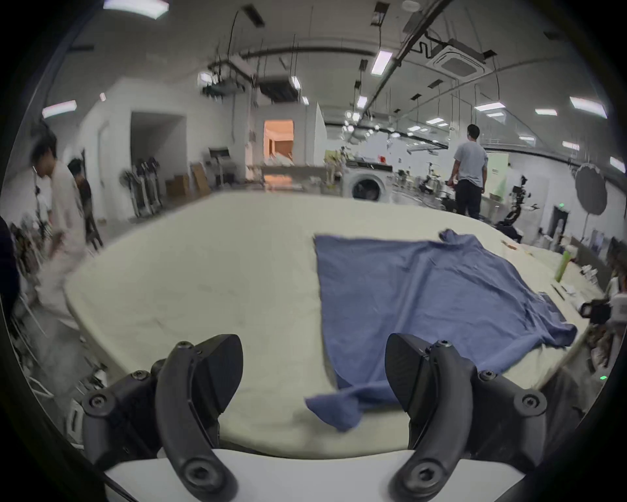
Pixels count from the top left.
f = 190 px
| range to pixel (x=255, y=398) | 159 mm |
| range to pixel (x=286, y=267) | 392 mm |
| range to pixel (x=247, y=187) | 5450 mm |
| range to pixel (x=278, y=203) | 901 mm |
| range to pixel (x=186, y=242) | 465 mm |
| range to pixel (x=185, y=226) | 573 mm |
